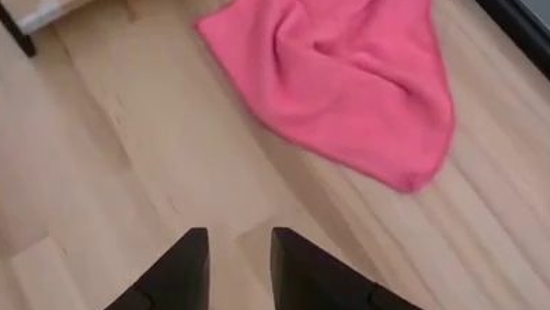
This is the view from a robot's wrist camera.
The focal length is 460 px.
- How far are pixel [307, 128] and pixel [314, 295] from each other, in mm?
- 358 millimeters
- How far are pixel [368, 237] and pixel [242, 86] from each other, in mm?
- 181 millimeters
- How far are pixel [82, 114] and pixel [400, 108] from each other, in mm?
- 303 millimeters
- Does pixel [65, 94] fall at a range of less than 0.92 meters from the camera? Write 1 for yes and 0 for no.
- 1
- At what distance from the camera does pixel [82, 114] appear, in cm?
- 41.9 centimeters
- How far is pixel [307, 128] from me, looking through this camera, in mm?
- 432 millimeters
